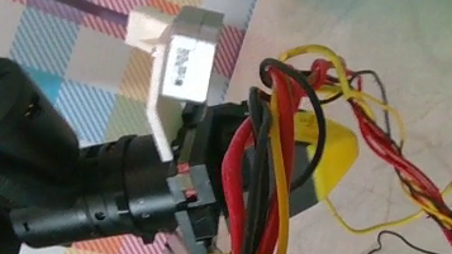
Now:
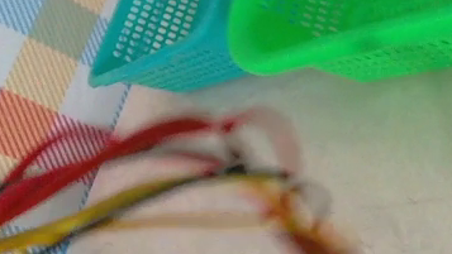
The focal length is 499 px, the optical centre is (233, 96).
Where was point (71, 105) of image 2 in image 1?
[209, 5]
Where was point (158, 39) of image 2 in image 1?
out of view
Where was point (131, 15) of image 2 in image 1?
out of view
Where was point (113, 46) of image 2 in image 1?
out of view
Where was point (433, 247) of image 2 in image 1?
out of view
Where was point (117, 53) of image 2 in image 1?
out of view
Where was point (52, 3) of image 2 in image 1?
out of view
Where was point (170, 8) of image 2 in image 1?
out of view
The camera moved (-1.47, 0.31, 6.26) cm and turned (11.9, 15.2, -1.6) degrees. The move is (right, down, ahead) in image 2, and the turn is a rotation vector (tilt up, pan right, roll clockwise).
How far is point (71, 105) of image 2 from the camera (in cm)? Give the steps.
Match in image 1: (209, 5)
Lens distortion: small
Without the rotation = (209, 5) rotated by (-11.9, -15.2, 1.6) degrees = (74, 106)
Parallax in x = 74 - 71 = 3 px, too small to triangulate
Estimated depth ≈ 77.3 cm
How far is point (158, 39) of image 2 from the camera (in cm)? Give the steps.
Match in image 1: out of view, so can't triangulate
Estimated depth ≈ 62.4 cm
